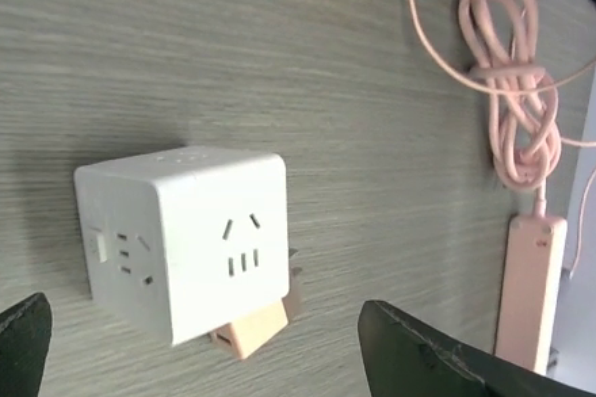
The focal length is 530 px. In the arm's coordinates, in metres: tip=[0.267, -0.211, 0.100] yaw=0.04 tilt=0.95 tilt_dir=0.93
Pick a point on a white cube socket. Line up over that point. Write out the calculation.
White cube socket: pixel (183, 224)
Where the gripper would land: (67, 257)
Gap right in the picture ≈ 0.013 m
Gap up in the picture ≈ 0.019 m
Picture right, in the arm's axes = (cos(yaw), sin(yaw)) = (cos(0.04), sin(0.04)) = (0.999, 0.040)
Picture up, in the arm's axes = (-sin(yaw), cos(yaw)) = (-0.040, 0.999)
Move = gap right · picture right + gap up · picture up = 0.013 · (0.999, 0.040) + 0.019 · (-0.040, 0.999) = (0.012, 0.020) m
Target = tip + move = (0.267, -0.211) + (0.012, 0.020) = (0.279, -0.191) m
Distance to move = √(0.012² + 0.020²) = 0.023 m
Lined up before the move (within 0.02 m)? 0.023 ≥ 0.02, so no
